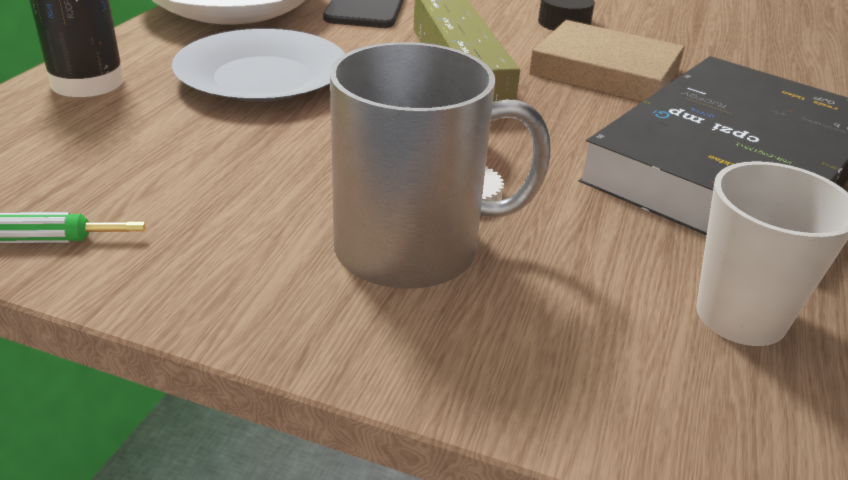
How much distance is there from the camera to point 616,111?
25.11 inches

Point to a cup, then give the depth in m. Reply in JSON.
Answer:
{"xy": [765, 257], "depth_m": 0.376}

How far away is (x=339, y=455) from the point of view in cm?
143.9

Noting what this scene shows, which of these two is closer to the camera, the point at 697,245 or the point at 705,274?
the point at 705,274

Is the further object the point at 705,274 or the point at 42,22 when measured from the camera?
the point at 42,22

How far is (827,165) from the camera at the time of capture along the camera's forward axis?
20.21 inches

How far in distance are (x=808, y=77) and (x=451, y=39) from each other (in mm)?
337

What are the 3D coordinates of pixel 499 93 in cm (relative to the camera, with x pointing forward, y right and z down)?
(60.9, 5.9, -11.4)

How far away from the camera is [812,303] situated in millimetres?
447

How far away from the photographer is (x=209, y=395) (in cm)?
39.3

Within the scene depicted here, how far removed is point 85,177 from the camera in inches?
20.36

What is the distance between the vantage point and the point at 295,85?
0.638 metres

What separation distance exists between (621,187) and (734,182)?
0.115 meters

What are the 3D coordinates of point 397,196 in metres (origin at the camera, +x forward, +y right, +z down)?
(0.405, -0.014, -0.022)

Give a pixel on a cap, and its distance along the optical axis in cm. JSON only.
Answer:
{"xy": [565, 12], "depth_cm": 76.5}

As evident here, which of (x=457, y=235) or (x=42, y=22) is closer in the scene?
(x=457, y=235)

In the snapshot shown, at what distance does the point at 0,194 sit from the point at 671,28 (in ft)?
2.074

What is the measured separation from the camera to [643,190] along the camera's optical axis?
51.6 cm

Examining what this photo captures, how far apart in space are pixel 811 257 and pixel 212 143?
393 millimetres
